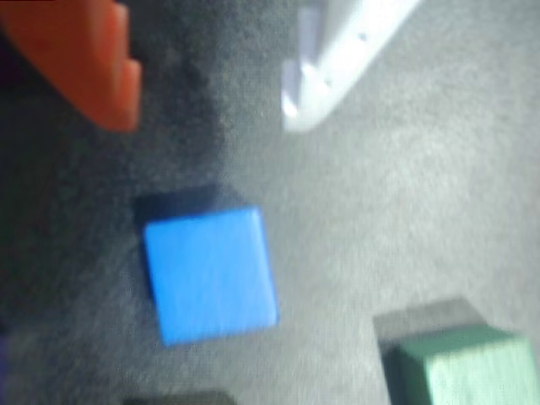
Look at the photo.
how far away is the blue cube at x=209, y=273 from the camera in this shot It's roughly 11.1 cm from the lens.
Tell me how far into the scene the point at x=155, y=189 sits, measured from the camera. That's 12.5 cm.
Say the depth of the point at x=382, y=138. Around 12.2 cm.
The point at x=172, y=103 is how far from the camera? It's about 12.5 cm away.
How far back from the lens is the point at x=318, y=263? Around 12.3 cm.
